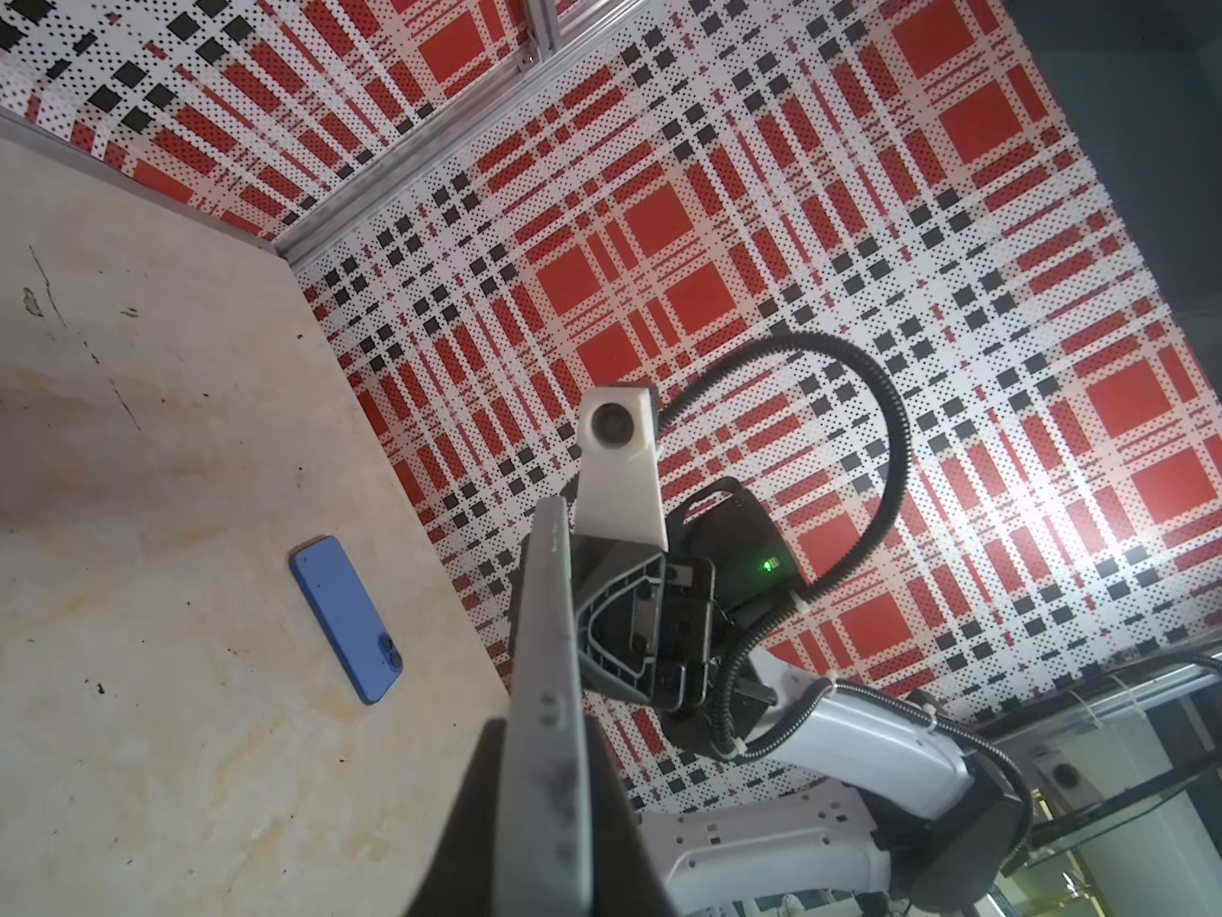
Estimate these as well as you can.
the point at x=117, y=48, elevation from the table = 3.0 inches.
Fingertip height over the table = 10.9 inches.
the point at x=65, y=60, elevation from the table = 1.6 inches.
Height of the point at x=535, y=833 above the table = 11.4 inches.
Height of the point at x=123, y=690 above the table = 0.0 inches.
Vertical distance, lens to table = 12.7 inches.
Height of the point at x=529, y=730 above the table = 11.4 inches.
